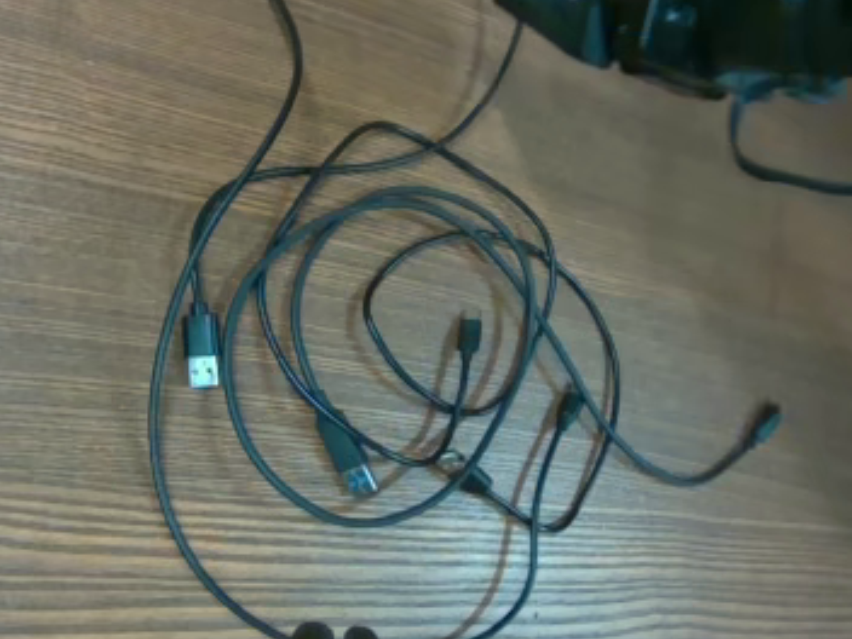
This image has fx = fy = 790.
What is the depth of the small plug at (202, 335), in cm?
32.8
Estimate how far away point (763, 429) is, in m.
0.473
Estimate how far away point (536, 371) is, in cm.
40.4
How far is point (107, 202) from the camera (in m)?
0.315
